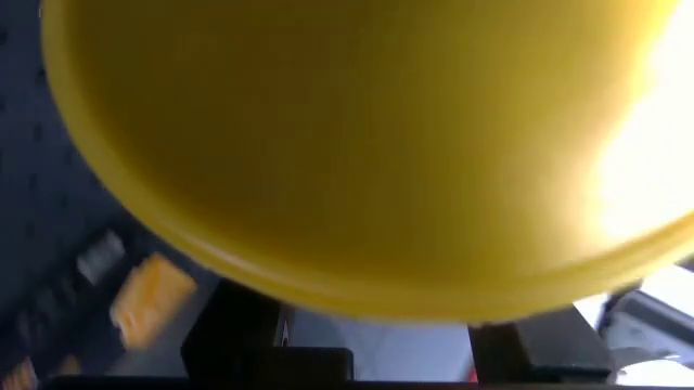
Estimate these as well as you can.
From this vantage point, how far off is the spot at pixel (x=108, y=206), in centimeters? about 27.1 cm
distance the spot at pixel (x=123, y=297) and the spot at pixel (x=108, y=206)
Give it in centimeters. about 7.2 cm
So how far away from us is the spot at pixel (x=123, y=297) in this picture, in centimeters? about 27.5 cm
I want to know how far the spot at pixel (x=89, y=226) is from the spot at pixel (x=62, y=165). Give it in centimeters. about 5.1 cm
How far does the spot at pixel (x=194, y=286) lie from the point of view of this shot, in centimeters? about 34.1 cm
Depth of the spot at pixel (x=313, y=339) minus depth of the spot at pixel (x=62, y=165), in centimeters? about 6.1 cm
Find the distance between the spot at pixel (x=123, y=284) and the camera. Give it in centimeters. about 27.3 cm
